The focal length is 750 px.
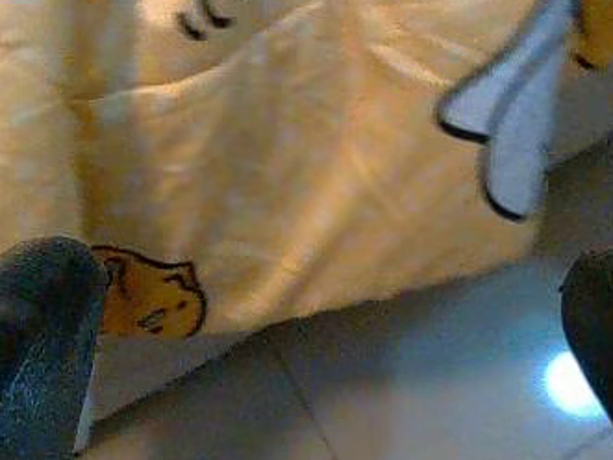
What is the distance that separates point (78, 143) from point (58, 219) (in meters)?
0.039

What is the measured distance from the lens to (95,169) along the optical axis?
38.4 cm

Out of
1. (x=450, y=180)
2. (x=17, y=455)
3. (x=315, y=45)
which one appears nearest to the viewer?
(x=17, y=455)

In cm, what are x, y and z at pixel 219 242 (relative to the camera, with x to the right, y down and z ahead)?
(-5.4, 0.8, 46.3)

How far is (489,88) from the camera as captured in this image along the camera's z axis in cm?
42.2

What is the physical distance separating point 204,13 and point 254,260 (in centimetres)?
18.3

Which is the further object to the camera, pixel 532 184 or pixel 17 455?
pixel 532 184

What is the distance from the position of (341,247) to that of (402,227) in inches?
1.61

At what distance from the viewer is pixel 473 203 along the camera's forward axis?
0.471 meters

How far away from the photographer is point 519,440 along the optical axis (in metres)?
0.735

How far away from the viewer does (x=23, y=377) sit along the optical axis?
72 mm

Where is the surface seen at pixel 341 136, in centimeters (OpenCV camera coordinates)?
(2.1, -5.6, 44.8)

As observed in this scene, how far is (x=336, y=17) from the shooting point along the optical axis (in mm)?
386

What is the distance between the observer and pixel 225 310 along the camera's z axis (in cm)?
51.8

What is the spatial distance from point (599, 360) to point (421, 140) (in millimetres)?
351

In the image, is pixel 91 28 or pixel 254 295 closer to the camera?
pixel 91 28

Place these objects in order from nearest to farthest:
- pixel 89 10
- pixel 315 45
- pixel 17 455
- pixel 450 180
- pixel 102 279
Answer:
pixel 17 455
pixel 102 279
pixel 89 10
pixel 315 45
pixel 450 180

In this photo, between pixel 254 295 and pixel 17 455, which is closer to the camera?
pixel 17 455

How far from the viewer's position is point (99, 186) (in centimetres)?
39.4

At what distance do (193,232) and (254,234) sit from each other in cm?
4.2

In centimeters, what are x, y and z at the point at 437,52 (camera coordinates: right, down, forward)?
(7.1, -9.5, 40.4)

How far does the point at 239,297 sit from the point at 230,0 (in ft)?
0.729

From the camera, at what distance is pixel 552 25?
0.408m
